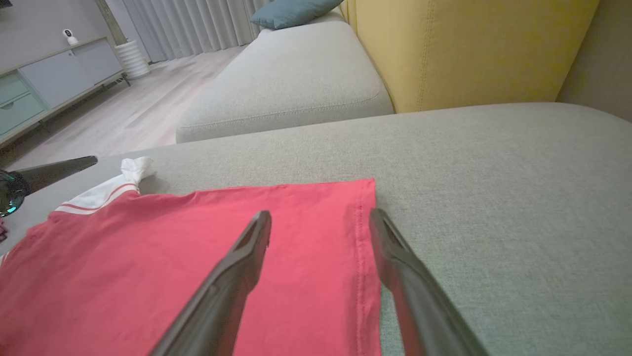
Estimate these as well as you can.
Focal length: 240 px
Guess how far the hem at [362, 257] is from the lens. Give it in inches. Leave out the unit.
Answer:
7.3
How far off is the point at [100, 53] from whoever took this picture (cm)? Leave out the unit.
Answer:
225.0
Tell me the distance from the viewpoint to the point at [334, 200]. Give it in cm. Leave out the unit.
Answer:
23.5
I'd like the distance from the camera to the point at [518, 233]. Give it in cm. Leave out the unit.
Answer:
19.4
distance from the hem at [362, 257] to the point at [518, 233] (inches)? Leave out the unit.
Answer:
5.2
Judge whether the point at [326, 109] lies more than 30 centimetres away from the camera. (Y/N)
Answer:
Y
